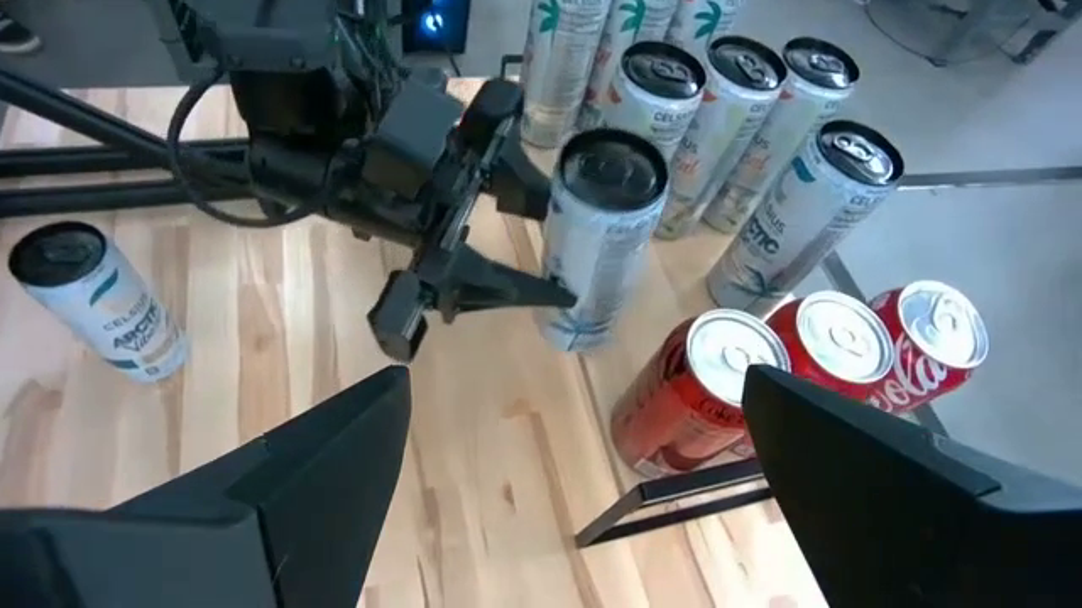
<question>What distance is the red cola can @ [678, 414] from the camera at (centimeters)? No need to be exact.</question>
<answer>approx. 28 centimeters</answer>
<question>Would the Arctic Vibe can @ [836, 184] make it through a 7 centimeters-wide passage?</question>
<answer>yes</answer>
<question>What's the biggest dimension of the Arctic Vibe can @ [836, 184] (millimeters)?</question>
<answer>approx. 158 millimeters</answer>
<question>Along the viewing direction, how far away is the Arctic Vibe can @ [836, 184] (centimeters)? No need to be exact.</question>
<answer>approx. 31 centimeters</answer>
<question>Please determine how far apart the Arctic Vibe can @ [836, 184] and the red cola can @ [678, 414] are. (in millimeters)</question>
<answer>approx. 163 millimeters</answer>
